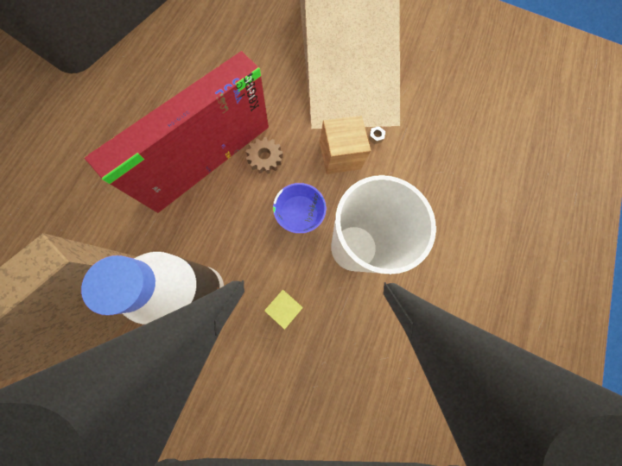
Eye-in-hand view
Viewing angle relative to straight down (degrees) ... 14 deg
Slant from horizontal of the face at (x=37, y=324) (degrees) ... 90 deg
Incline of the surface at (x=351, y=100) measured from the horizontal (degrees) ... 21 deg
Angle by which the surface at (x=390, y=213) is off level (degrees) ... 84 deg
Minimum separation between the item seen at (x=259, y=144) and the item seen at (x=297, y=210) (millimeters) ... 33 mm
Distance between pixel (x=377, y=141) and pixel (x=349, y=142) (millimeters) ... 58 mm
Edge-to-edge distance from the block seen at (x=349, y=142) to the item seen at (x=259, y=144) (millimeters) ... 44 mm
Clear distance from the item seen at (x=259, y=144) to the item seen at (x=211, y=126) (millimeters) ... 6 mm
